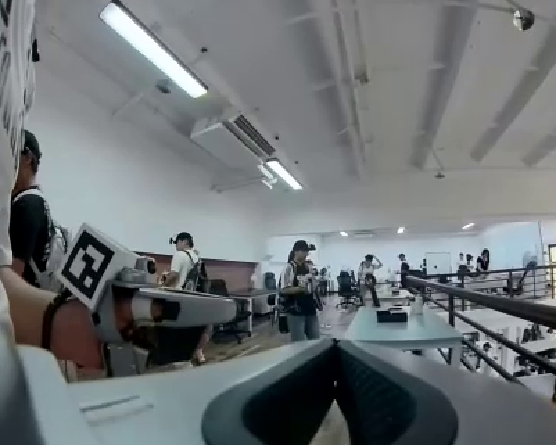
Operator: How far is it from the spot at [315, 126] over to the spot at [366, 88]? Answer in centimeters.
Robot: 113.0 centimeters.
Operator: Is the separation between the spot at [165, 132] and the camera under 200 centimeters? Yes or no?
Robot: No.
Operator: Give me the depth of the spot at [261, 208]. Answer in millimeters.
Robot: 5748 millimeters.
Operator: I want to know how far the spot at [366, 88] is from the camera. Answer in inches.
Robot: 89.5 inches.
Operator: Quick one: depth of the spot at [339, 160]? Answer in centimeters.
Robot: 416.1 centimeters.
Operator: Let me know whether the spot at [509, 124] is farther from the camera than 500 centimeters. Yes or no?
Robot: No.
